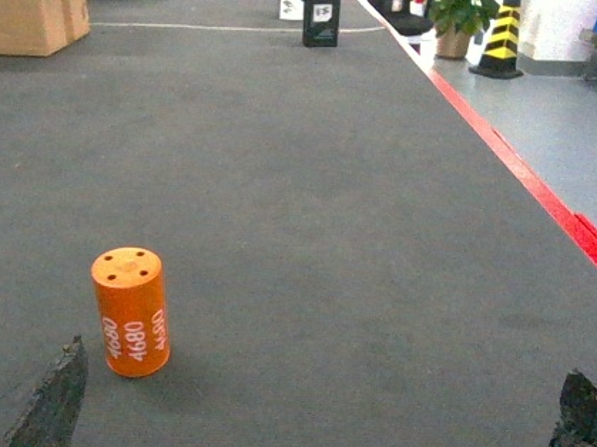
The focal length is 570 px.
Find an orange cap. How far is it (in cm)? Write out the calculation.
Pixel: (131, 313)
Edge pixels: (122, 248), (144, 376)
Size in the image = sqrt((144 - 122)^2 + (376 - 248)^2) = 130 px
Real size ≈ 9.0 cm
Distance from the camera = focal length * real size / size in the image = 570 * 9.0 / 130 = 39.5 cm
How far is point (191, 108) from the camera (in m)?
0.908
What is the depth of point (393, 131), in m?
0.843
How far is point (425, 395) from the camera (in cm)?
39.0
